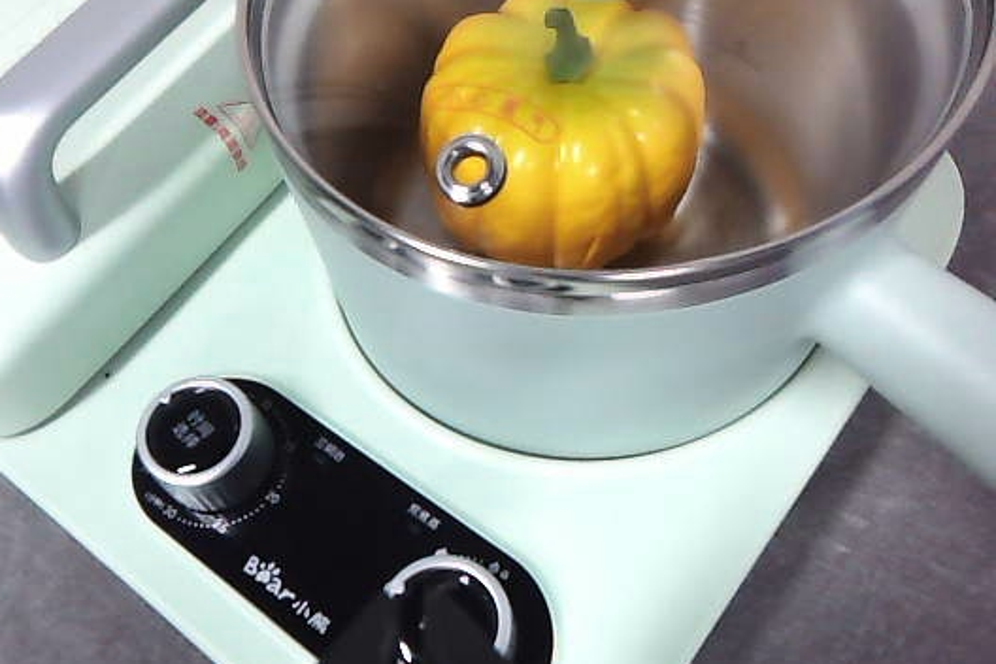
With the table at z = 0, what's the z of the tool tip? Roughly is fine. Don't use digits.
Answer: Six inches.
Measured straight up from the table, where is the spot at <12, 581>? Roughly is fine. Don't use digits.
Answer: Zero inches.
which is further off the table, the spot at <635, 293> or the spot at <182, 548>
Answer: The spot at <635, 293>.
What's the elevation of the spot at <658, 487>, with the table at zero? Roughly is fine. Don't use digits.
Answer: Two inches.
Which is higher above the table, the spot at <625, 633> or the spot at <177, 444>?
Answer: The spot at <177, 444>.
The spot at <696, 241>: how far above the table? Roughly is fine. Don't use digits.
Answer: Two inches.
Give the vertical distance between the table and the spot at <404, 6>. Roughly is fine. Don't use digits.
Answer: Four inches.
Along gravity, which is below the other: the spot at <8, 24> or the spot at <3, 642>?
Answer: The spot at <3, 642>.
